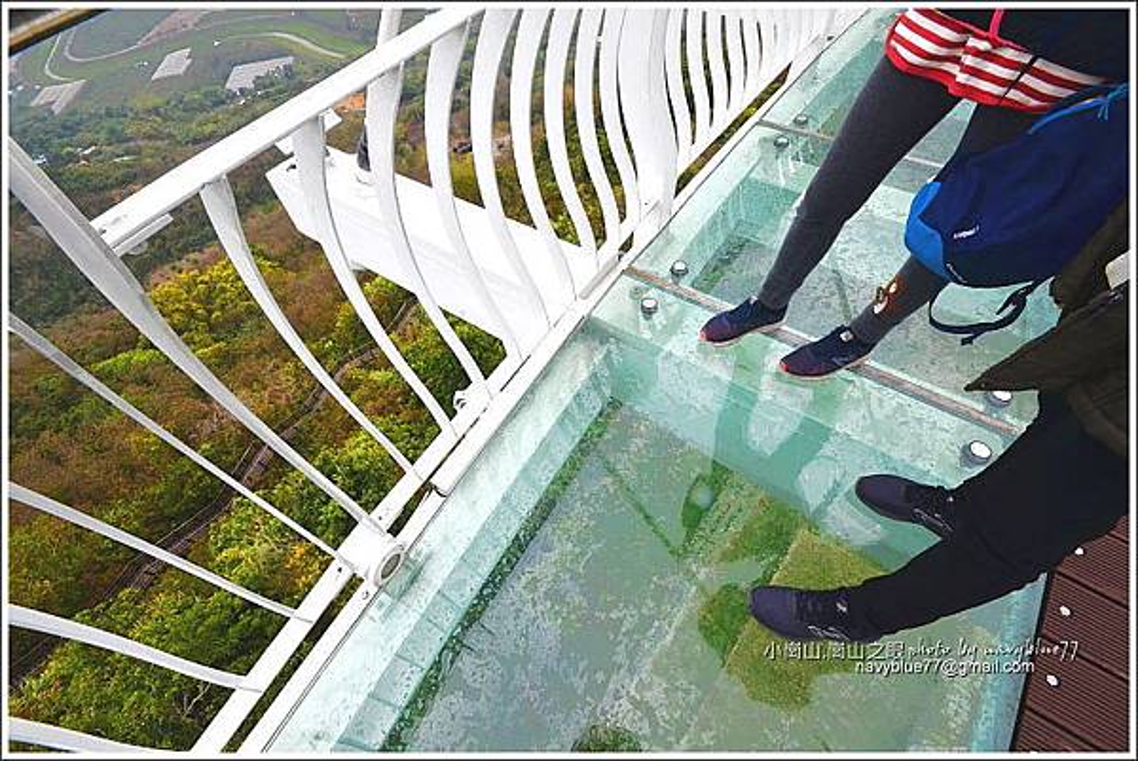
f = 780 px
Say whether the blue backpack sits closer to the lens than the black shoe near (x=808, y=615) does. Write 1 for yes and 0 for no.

1

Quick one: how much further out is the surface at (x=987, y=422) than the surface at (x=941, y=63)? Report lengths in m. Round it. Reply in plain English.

Along the viewing axis, the surface at (x=987, y=422) lies beyond the surface at (x=941, y=63) by 0.3m.

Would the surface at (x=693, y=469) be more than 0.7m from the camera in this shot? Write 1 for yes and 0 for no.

1

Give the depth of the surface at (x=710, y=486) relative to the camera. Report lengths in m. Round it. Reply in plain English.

Seen from the camera, the surface at (x=710, y=486) lies at a depth of 1.6m.

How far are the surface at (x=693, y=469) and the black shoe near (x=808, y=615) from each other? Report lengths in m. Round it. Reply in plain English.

The segment joining the surface at (x=693, y=469) and the black shoe near (x=808, y=615) has a length of 0.4m.

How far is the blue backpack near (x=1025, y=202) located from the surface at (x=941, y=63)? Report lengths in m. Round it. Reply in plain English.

The vector from the blue backpack near (x=1025, y=202) to the surface at (x=941, y=63) has a length of 0.3m.

